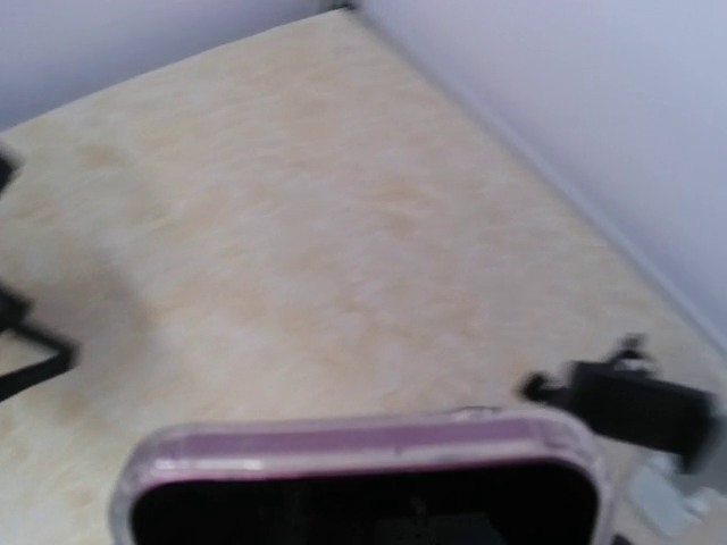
> Which is the more distant of the spot at pixel column 17, row 434 and the spot at pixel column 209, row 100?
A. the spot at pixel column 17, row 434
B. the spot at pixel column 209, row 100
B
> Relative to the camera, is the spot at pixel column 51, row 301 farther off than the spot at pixel column 278, row 203?
A. No
B. Yes
A
> Tell me the distance between the spot at pixel column 298, row 378 and the spot at pixel column 278, row 203.
A. 78.4 cm
B. 37.8 cm
C. 18.2 cm
C
> distance camera the spot at pixel column 298, row 378
A. 21.6 cm
B. 46.9 cm
B
> Could you estimate how far the spot at pixel column 335, row 224 is from the camera?
A. 108.2 cm
B. 208.3 cm
C. 29.2 cm
D. 56.2 cm
D
> Please verify whether the lens is less than 20 cm from the spot at pixel column 274, row 215.
A. No
B. Yes
A
